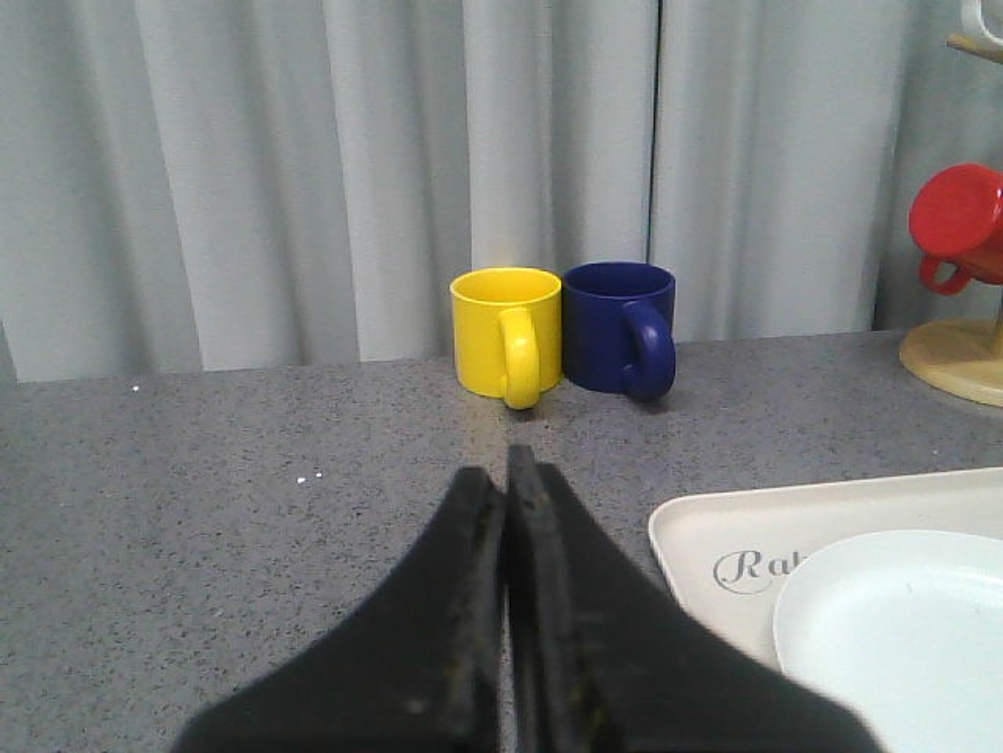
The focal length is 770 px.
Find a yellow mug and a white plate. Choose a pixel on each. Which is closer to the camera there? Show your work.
Yellow mug: at (506, 306), depth ≈ 56.9 cm
White plate: at (889, 618), depth ≈ 37.3 cm
Compare the depths: 37.3 < 56.9
Closer: white plate
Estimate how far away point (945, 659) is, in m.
0.348
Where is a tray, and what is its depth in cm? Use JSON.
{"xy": [726, 548], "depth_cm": 42.5}
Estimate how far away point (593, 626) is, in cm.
7.3
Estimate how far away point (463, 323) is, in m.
0.596
